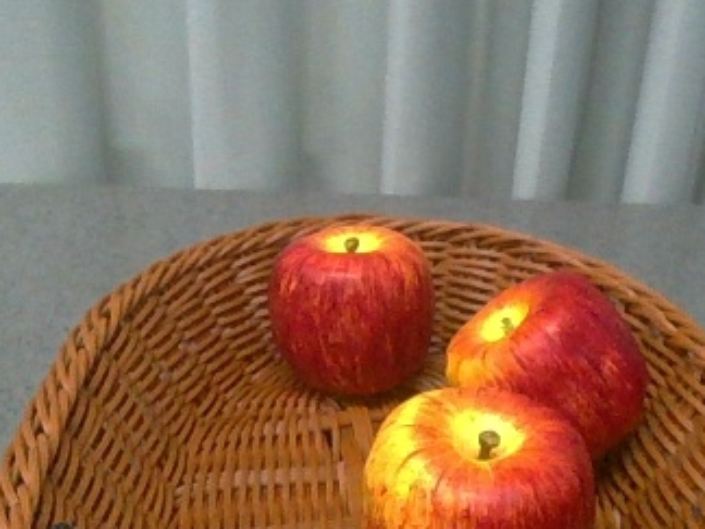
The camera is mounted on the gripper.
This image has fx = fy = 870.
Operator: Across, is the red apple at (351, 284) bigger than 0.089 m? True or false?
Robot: False.
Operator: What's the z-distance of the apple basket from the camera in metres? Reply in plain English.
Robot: From the lens, the apple basket is about 0.338 m away.
